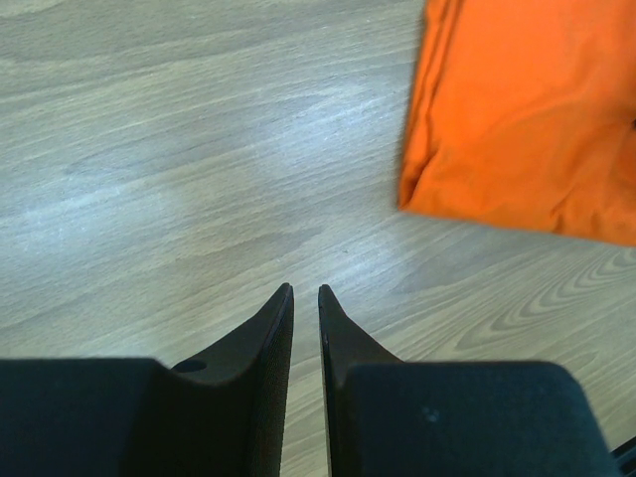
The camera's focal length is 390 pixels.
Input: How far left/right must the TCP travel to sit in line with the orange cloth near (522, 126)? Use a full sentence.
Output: The side offset from the fingertips to the orange cloth works out to 160 mm to the right.
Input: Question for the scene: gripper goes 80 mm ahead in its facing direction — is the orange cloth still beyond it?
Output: Yes.
